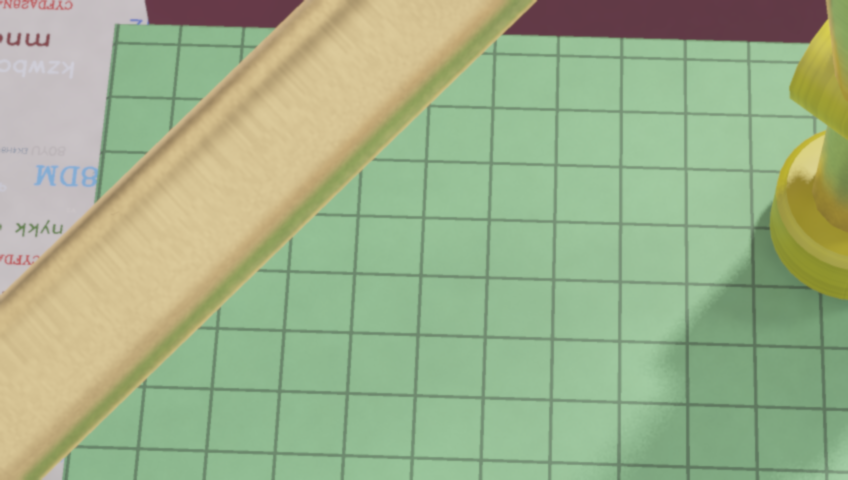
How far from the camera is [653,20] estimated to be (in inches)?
55.09

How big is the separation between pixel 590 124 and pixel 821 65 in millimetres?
172

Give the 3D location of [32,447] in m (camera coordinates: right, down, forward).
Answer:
(-0.101, 0.054, 0.687)

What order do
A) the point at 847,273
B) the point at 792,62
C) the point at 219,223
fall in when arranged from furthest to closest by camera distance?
the point at 792,62, the point at 847,273, the point at 219,223

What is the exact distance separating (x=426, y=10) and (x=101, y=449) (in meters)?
0.488

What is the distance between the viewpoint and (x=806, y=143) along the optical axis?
115.6 centimetres

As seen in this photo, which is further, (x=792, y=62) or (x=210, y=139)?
(x=792, y=62)

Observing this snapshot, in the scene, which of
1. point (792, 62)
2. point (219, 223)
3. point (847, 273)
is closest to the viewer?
point (219, 223)

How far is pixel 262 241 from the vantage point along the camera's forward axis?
2.266 ft

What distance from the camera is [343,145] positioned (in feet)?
2.253

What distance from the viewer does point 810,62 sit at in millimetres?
1053

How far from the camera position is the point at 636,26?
1405mm

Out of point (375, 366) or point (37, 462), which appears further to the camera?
point (375, 366)

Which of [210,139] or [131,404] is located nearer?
[210,139]

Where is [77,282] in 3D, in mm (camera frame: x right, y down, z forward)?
(-89, 11, 683)

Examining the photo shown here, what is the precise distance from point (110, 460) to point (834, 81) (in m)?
0.342

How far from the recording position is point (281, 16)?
55.54 inches

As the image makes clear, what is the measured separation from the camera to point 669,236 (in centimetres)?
117.3

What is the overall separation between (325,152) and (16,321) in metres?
0.091

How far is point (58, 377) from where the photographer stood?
0.682 m

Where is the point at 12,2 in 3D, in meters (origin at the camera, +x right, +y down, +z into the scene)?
(-0.325, -0.187, 2.095)

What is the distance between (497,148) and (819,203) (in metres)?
0.152

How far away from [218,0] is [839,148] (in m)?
0.428
